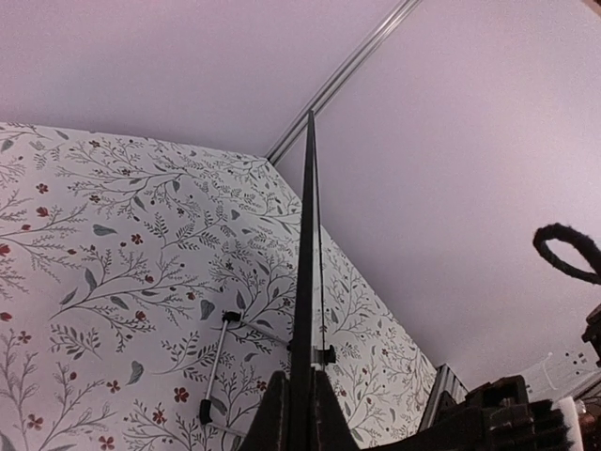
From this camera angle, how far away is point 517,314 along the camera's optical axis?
0.59m

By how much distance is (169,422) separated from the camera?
240 mm

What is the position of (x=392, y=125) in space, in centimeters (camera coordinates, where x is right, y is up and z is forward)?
(23.1, 23.5, 73.8)

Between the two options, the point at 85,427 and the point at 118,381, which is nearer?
the point at 85,427

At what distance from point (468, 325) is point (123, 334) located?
698 mm

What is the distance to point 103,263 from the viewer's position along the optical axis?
312mm

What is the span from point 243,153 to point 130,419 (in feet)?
2.17

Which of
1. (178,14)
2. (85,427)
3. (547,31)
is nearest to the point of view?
(85,427)

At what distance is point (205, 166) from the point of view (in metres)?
0.61

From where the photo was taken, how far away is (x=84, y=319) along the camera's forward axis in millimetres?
253

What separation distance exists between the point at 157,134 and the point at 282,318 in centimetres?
41.8

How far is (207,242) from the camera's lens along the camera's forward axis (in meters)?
0.46

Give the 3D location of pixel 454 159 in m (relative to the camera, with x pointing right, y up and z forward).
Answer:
(0.359, 0.141, 0.662)

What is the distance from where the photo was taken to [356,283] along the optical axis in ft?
2.27

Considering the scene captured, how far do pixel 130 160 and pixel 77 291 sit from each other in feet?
0.87

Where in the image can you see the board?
(309, 235)

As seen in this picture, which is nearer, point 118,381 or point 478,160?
point 118,381

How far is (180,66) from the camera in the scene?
48.6 cm
